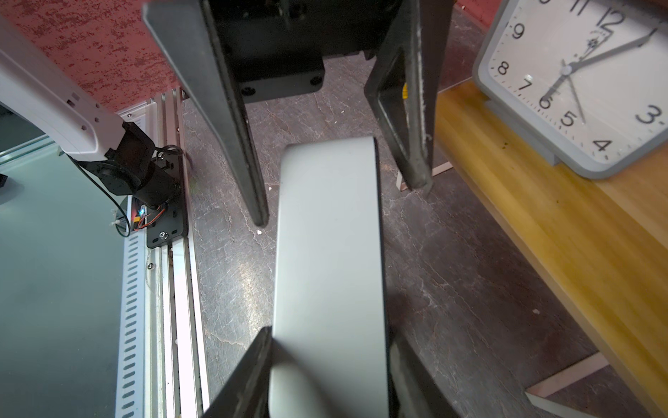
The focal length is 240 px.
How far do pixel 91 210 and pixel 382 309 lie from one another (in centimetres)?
64.2

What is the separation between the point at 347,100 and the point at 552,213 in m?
0.41

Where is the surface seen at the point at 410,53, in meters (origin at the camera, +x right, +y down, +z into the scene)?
(0.034, -0.064, 0.105)

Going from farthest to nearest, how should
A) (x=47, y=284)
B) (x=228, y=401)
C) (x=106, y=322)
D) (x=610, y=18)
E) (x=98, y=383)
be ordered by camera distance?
(x=47, y=284) > (x=106, y=322) > (x=98, y=383) > (x=610, y=18) > (x=228, y=401)

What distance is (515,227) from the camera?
19.7cm

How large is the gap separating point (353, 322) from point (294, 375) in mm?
25

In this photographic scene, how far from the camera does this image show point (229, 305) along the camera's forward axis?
1.185ft

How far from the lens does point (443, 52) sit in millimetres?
103

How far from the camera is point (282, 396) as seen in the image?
80 millimetres

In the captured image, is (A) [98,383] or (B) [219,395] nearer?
(B) [219,395]

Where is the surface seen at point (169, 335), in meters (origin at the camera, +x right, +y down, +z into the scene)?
(-0.247, 0.176, 0.355)

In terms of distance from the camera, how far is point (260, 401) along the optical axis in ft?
0.26

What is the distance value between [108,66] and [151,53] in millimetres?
98

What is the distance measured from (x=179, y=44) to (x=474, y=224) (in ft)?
1.29

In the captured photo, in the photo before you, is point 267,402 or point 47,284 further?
point 47,284

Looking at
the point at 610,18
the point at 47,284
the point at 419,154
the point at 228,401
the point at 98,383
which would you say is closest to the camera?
the point at 228,401

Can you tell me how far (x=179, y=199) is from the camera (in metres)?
0.44

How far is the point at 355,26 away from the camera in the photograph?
114 millimetres

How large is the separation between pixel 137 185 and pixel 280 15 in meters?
0.41

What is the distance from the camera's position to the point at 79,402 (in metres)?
0.33

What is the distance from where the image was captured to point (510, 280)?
0.33 meters

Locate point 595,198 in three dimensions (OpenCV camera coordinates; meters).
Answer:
(0.209, -0.008, 0.197)
